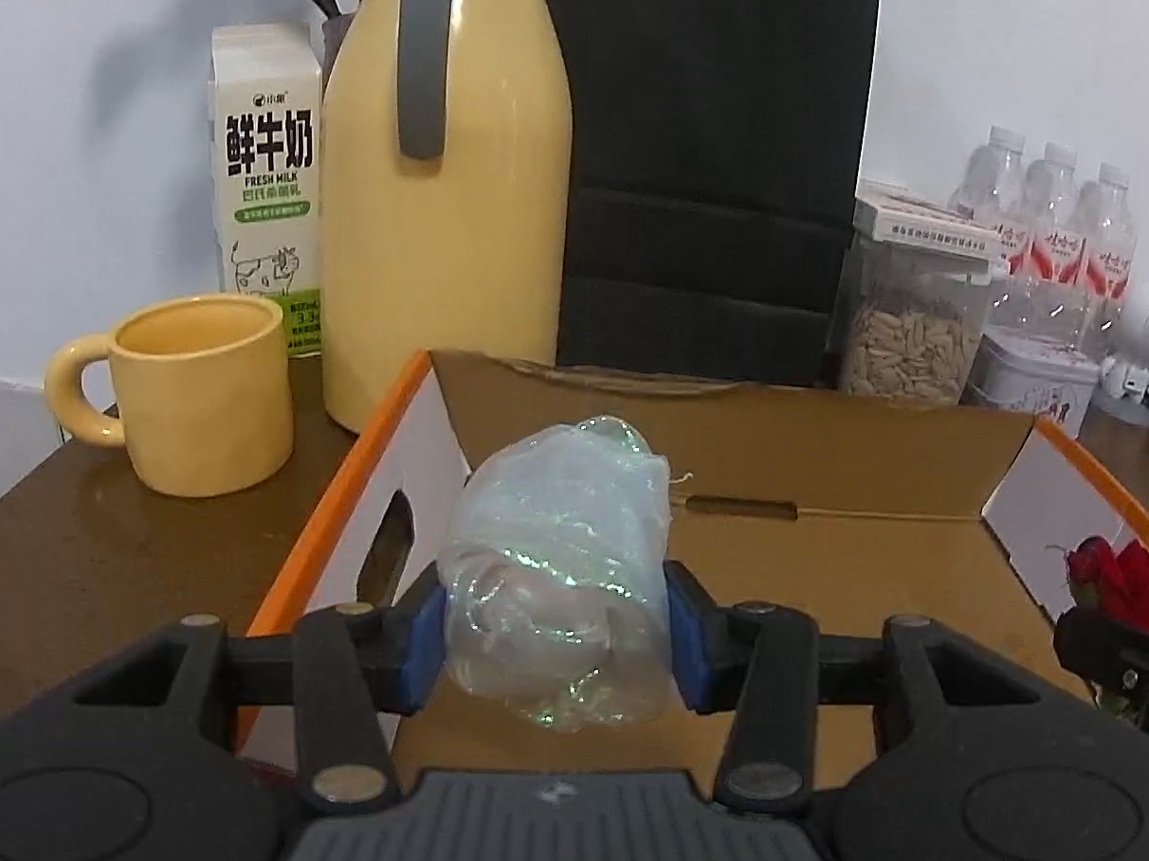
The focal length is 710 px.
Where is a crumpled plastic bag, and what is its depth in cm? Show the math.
Pixel: (553, 576)
Edges: (441, 577), (663, 571)
Span in pixels = sqrt((663 - 441)**2 + (577 - 571)**2) = 222 px
True span ~ 4.3 cm
Depth = focal length * true span / span in pixels = 710 * 4.3 / 222 = 13.8 cm
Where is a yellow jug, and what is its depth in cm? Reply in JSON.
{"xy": [449, 148], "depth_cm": 31.3}
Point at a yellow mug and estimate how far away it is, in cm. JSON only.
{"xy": [203, 394], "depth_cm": 30.1}
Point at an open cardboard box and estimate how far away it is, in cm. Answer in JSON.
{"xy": [753, 433], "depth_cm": 33.3}
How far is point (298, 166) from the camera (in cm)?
42.4
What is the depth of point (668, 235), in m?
0.466
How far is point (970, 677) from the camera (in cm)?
8.0
